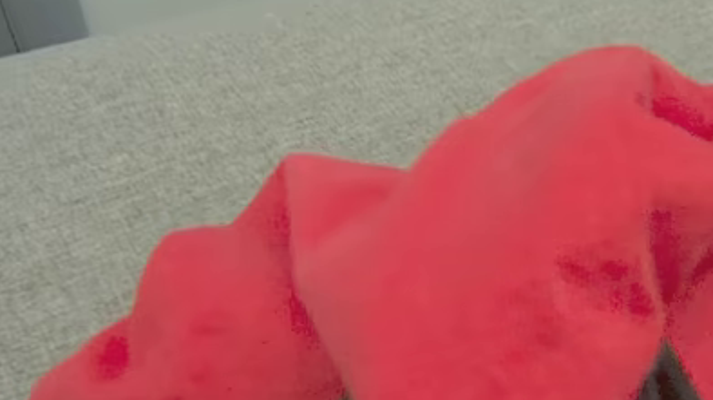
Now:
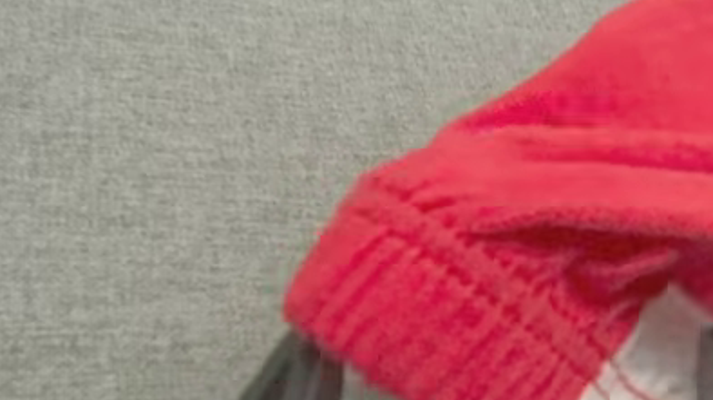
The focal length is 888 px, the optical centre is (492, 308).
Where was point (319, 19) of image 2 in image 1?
out of view
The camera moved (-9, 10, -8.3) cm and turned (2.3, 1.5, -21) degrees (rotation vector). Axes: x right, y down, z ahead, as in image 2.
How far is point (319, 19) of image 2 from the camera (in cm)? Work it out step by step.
Match in image 1: out of view, so can't triangulate
Depth ≈ 20.3 cm
